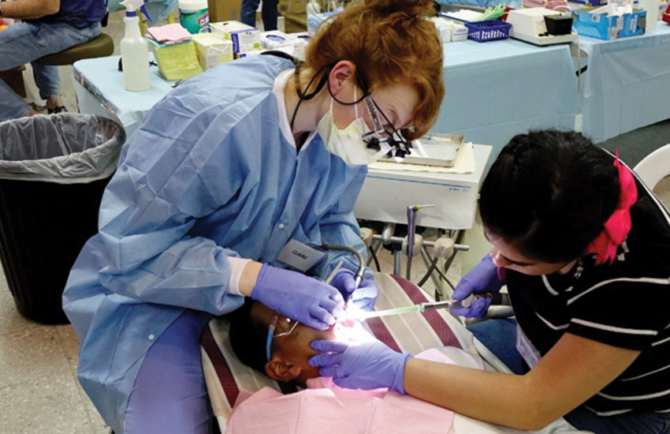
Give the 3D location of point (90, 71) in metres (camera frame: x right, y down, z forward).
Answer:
(-1.01, -0.60, 2.71)

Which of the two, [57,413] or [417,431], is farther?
[57,413]

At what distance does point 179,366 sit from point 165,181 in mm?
406

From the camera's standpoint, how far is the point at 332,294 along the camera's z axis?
4.66ft

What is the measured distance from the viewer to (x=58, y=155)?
99.9 inches

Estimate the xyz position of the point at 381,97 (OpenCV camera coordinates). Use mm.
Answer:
(96, -250, 1369)

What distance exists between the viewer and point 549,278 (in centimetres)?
124

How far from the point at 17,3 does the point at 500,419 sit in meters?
3.48

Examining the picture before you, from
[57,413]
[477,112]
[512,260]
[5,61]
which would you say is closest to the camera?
[512,260]

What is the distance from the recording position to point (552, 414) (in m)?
1.16

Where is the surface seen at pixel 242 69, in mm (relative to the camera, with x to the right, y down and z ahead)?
(-213, -338, 1506)

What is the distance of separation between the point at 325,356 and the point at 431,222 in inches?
25.5

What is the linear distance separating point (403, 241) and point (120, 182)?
0.77m

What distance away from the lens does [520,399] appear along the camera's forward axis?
1175mm

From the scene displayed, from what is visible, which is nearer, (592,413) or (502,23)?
(592,413)

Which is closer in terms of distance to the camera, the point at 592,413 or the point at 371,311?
the point at 592,413

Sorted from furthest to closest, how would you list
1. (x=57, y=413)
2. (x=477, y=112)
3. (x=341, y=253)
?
(x=477, y=112) → (x=57, y=413) → (x=341, y=253)

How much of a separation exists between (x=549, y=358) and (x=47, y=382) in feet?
5.93

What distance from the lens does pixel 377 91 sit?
4.47 feet

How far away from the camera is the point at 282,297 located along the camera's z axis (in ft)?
4.52

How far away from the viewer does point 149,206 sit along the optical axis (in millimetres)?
1329

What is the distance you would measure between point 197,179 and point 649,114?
3.28 metres

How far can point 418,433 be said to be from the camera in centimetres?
120
